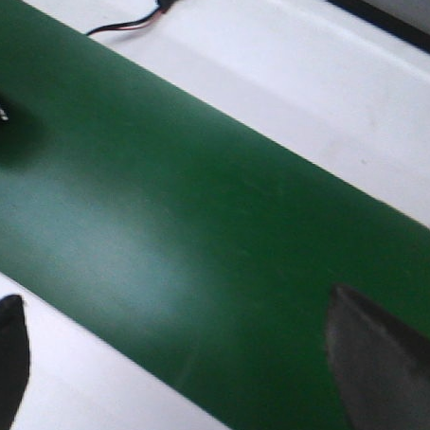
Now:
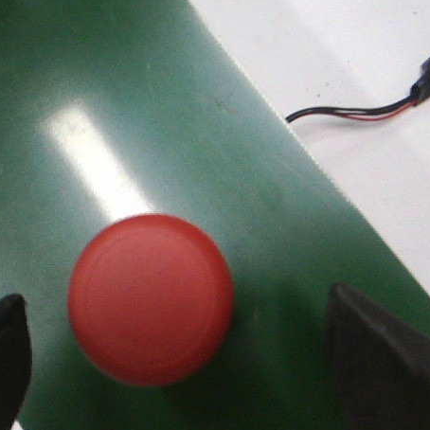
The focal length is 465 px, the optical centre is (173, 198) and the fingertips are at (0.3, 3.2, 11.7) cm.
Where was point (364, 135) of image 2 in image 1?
[142, 40]
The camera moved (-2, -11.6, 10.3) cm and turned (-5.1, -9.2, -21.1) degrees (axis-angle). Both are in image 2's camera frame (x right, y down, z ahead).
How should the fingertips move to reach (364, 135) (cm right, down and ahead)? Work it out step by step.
In image 1: (142, 40)
Lens distortion: small
With the camera's turn undone = (142, 40) rotated by (5.1, 9.2, 21.1) degrees = (285, 4)
Disparity in y = 4 − 135 = -131 px
Pixels from centre = 4 − 198 = -194 px
Depth = (focal length × move down − pixels from centre × move ahead) / disparity = (465 × (-11.6) − (-194) × 10.3) / (-131) = (-5394 − (-1998.2)) / (-131) = -3395.8 / (-131) = 25.9 cm
Right of the camera = (x − centre x) × depth / focal length = (364 − 173) × 25.9 / 465 = 10.6 cm
Down from the camera = (y − centre y) × depth / focal length = (135 − 198) × 25.9 / 465 = -3.5 cm
Offset = (right, down, depth) − fingertips = (10.6, -3.5, 25.9) − (0.3, 3.2, 11.7) = (10.3, -6.7, 14.2) cm
Would closing now pinch that exact spot? no
